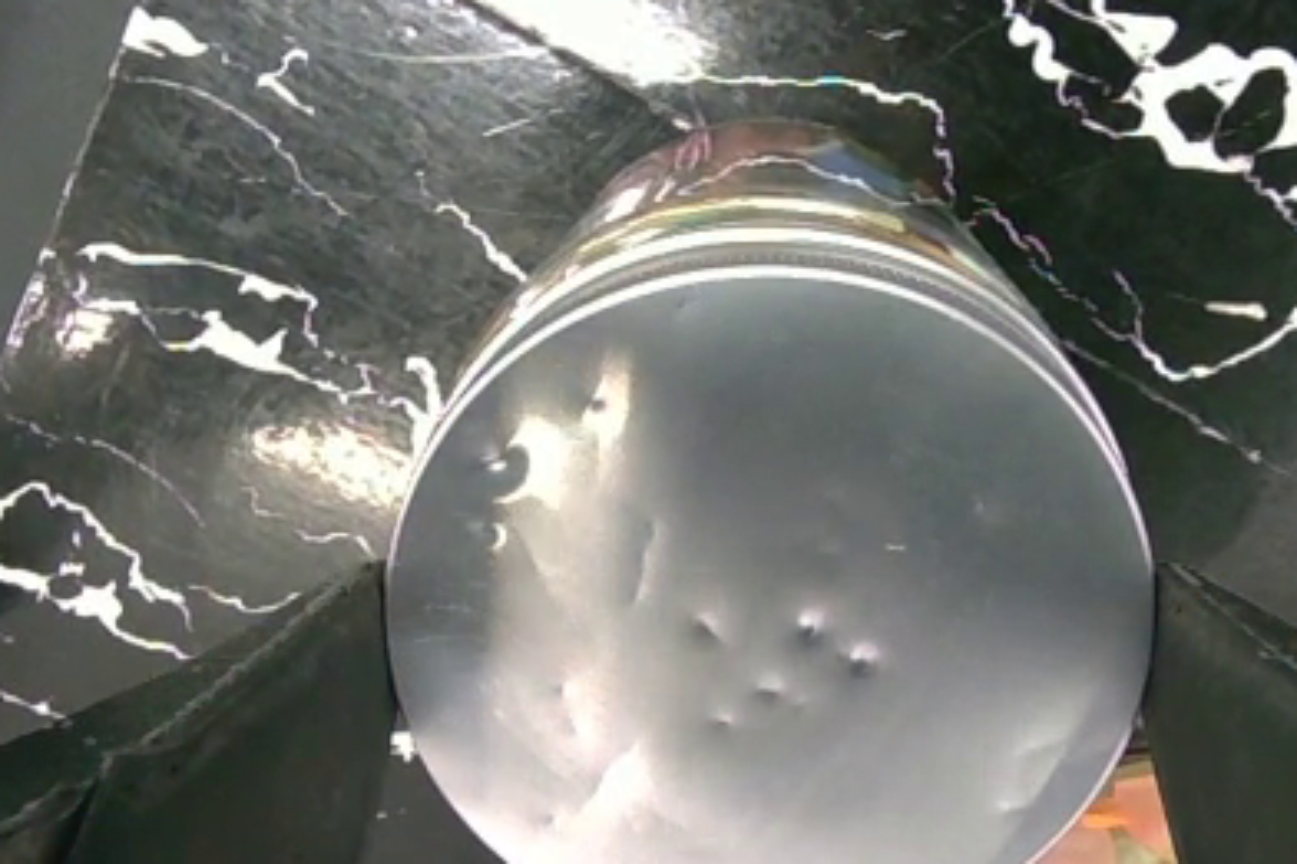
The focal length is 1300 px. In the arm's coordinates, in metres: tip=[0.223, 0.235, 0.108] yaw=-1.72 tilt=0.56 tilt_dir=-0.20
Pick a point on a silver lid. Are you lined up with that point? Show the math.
Silver lid: at (775, 571)
Spot straight below the gripper: (768, 596)
Offset right in the image ≈ 0.001 m
Offset up in the image ≈ 0.008 m
Image right, in the arm's axes = (cos(yaw), sin(yaw)) = (cos(-1.72), sin(-1.72)) = (-0.149, -0.989)
Image up, in the arm's axes = (-sin(yaw), cos(yaw)) = (0.989, -0.149)
Move = offset right × image right + offset up × image up = 0.001 × (-0.149, -0.989) + 0.008 × (0.989, -0.149) = (0.008, -0.002) m
New position = tip + move = (0.223, 0.235) + (0.008, -0.002) = (0.231, 0.233) m
Distance to move = √(0.008² + (-0.002)²) = 0.008 m
Lined up (within 0.02 m)? 0.008 < 0.02, so yes
